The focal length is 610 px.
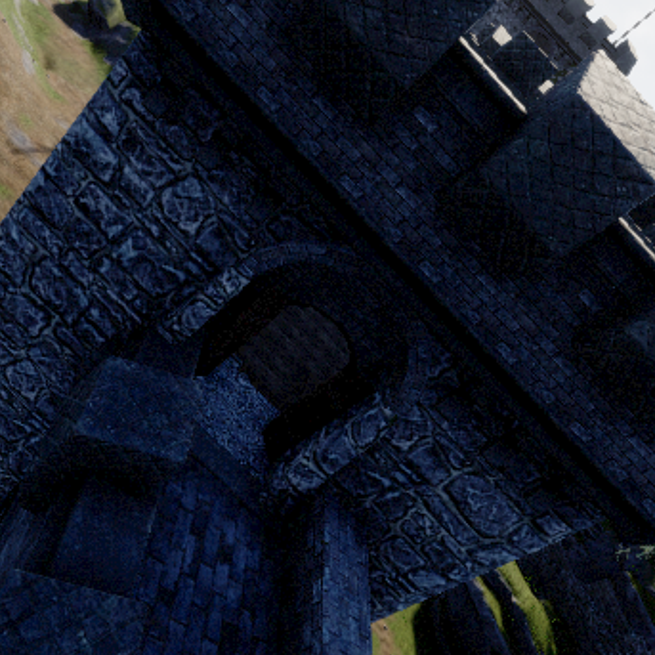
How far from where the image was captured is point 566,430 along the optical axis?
8.56m

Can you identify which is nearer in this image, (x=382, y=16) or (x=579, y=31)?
(x=382, y=16)

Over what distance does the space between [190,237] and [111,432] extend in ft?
10.6

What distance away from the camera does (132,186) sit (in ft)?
28.6

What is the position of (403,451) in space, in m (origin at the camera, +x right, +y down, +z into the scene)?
(1.15, 1.90, 9.91)

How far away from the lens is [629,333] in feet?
24.1

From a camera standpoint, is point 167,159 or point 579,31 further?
point 579,31

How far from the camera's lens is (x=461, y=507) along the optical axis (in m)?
10.2

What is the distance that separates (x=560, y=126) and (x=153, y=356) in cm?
628

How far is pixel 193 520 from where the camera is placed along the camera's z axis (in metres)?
9.43

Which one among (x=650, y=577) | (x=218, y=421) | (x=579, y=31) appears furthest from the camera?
(x=579, y=31)

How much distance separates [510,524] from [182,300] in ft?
20.4

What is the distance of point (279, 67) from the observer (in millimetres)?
7131

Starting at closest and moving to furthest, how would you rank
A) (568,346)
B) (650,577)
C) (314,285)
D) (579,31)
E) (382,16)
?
1. (382,16)
2. (568,346)
3. (314,285)
4. (650,577)
5. (579,31)

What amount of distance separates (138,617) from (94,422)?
226 centimetres

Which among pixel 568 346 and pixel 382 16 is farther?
pixel 568 346

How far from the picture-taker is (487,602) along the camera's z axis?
27.7 metres

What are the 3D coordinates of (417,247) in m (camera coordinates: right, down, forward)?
(1.11, -1.05, 7.85)

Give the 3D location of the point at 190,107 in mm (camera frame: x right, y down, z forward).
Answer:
(-1894, -3024, 8023)

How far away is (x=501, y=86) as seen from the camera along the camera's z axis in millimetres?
6865

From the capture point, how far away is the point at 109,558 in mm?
6844

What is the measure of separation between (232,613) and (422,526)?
3398 mm

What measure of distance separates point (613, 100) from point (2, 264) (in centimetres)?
920
